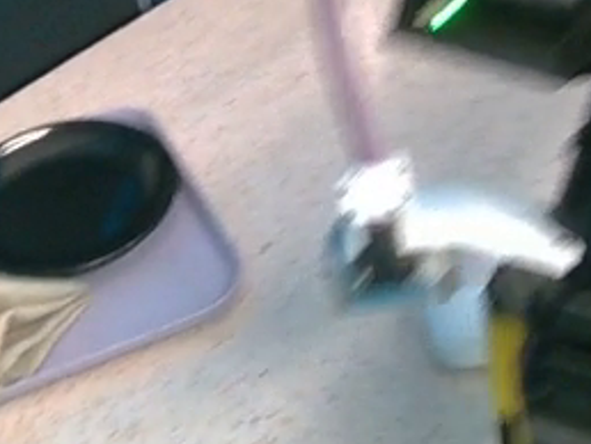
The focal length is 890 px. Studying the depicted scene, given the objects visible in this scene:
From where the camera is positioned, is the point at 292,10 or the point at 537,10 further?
the point at 292,10

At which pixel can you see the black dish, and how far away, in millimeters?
(62, 195), 570 millimeters

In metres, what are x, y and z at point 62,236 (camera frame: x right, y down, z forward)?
(-0.142, 0.009, 0.540)

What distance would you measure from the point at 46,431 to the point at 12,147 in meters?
0.216

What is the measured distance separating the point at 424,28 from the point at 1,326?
28.7cm

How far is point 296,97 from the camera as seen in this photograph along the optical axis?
2.134 feet

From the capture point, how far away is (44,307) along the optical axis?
1.576 feet

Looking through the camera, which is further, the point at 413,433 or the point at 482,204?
the point at 413,433

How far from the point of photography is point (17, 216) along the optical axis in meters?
0.556

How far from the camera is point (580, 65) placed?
0.276 metres

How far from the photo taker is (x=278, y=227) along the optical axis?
1.807 ft

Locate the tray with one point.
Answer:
(193, 289)

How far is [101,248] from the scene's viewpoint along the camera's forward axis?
1.719ft

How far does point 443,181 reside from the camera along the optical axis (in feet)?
1.858

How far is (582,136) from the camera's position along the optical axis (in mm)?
298

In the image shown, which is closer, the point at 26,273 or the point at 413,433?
the point at 413,433

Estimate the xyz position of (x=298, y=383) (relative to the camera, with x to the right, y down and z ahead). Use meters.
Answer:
(0.001, 0.080, 0.465)

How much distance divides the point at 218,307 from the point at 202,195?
0.091m

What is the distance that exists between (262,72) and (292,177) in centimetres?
13.2
